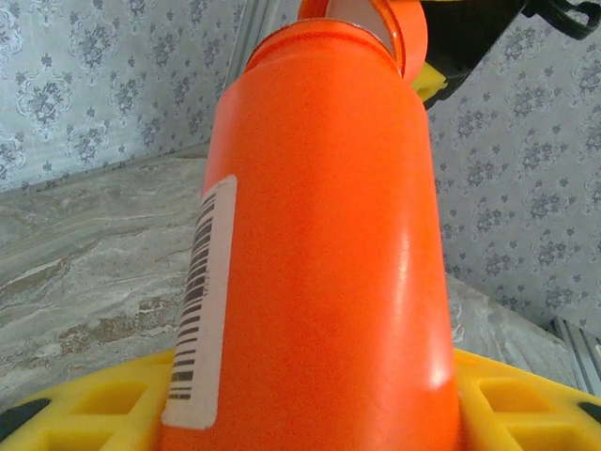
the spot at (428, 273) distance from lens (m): 0.063
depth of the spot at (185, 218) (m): 0.498
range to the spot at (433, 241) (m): 0.067
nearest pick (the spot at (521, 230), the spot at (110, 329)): spot at (110, 329)
